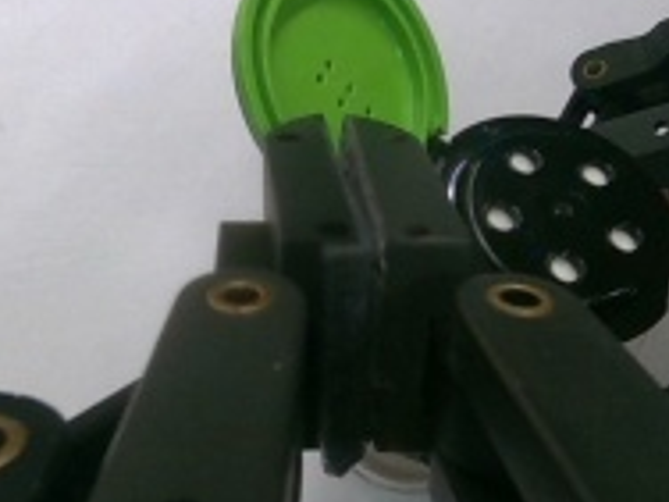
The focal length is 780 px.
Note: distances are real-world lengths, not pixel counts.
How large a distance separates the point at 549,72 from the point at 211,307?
232 millimetres

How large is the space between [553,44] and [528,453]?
24.8 cm

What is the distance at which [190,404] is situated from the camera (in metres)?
0.06

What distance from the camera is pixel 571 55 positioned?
28.6 centimetres

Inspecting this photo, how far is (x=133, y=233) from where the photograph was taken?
0.22 metres

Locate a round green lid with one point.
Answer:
(339, 33)

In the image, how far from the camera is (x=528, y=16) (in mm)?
293

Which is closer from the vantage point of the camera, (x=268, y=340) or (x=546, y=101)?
(x=268, y=340)

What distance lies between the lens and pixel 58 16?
0.848ft

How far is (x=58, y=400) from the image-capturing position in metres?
0.20

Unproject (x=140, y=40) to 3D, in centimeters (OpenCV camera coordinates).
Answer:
(-6.6, -7.1, 25.8)

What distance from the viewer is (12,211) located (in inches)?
8.65

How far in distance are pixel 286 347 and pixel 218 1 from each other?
0.23 m

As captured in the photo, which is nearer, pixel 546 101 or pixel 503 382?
pixel 503 382

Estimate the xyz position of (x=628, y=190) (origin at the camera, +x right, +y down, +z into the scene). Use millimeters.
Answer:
(45, -9, 123)

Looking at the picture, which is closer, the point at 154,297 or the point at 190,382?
the point at 190,382

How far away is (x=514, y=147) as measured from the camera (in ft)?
0.40

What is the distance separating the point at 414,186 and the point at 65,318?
14.1 centimetres
